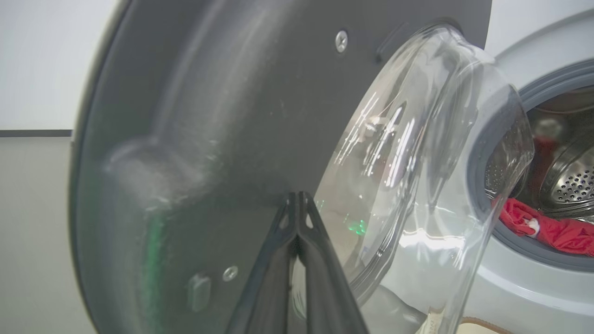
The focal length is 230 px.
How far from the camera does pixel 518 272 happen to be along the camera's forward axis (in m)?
0.42

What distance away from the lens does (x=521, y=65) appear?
1.037ft

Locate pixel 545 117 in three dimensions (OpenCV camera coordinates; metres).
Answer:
(0.398, -0.100, 0.340)

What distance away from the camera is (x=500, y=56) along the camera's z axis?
321 millimetres

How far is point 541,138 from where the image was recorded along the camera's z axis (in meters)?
0.37

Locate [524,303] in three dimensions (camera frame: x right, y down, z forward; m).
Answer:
(0.440, 0.241, 0.413)

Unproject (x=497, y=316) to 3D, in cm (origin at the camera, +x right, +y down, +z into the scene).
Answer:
(42.3, 28.9, 45.5)

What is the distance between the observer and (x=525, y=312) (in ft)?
1.37

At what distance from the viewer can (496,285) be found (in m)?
0.43

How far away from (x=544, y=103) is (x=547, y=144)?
98mm

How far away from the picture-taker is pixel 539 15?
0.27 metres

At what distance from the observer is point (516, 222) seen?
0.42 meters

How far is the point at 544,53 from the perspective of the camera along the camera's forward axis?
295 mm
